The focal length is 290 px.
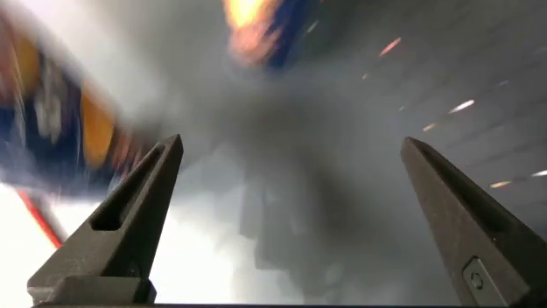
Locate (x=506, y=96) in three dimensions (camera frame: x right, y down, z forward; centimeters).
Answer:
(16.7, -4.1, 20.3)

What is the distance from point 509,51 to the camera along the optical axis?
0.183 m

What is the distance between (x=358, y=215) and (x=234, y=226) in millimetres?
114

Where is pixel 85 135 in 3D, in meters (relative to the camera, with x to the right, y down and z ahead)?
(-0.109, -0.011, 0.164)

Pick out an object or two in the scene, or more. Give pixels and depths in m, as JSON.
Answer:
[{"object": "orange-blue blot", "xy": [257, 27], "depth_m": 0.226}]

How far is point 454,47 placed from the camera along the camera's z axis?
8.17 inches

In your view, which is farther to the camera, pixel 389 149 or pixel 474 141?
pixel 389 149

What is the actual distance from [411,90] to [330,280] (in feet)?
0.603

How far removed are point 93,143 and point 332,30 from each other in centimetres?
22.9

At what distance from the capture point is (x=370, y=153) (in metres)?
0.289

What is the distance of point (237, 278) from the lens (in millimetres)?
236

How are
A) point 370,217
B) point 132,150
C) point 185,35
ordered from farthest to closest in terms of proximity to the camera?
point 185,35 > point 370,217 > point 132,150

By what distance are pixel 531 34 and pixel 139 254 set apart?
236 mm

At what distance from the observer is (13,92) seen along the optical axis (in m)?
0.117

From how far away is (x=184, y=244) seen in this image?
0.241 metres

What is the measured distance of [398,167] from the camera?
0.940 feet

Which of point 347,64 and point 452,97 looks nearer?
point 452,97

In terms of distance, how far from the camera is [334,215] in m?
0.265
